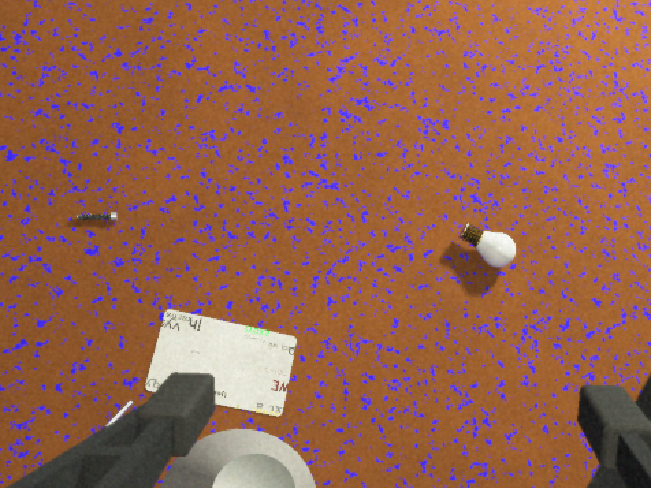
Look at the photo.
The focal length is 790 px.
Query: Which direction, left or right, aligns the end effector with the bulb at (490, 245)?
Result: Pretty sure it's right.
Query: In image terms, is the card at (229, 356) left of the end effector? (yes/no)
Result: Yes
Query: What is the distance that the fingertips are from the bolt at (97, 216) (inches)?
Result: That's about 16.9 in.
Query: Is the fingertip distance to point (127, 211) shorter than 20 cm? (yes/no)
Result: No
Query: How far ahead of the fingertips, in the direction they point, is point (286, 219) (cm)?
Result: 42.2 cm from the fingertips.
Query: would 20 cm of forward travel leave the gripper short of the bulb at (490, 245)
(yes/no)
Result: Yes
